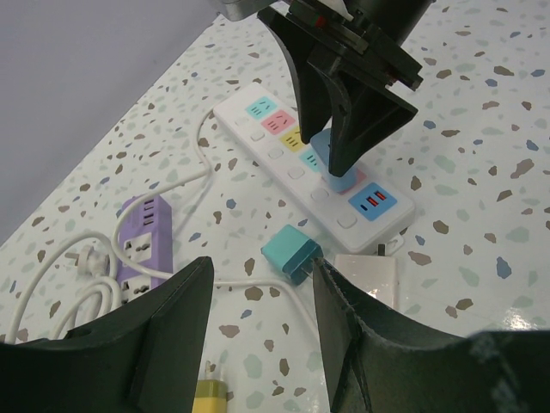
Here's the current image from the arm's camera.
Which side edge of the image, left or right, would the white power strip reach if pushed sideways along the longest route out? left
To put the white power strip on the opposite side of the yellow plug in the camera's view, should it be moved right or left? left
